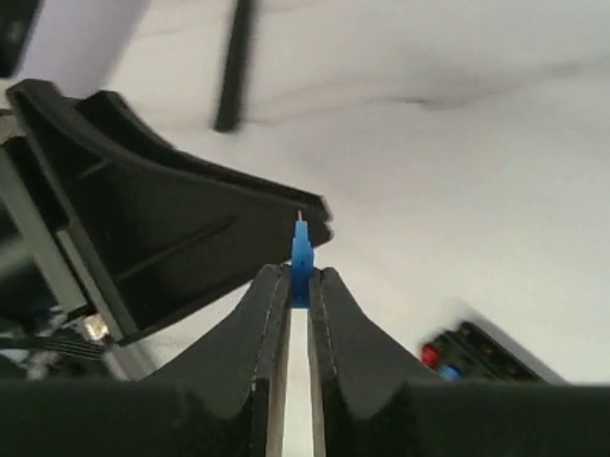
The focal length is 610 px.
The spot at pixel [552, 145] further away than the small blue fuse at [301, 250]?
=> Yep
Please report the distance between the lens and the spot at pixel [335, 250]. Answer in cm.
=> 39.4cm
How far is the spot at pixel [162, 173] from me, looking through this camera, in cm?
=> 21.9cm
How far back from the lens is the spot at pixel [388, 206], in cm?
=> 37.4cm
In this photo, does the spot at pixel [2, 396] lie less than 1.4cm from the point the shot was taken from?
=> Nope
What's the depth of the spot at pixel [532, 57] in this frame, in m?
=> 0.332m
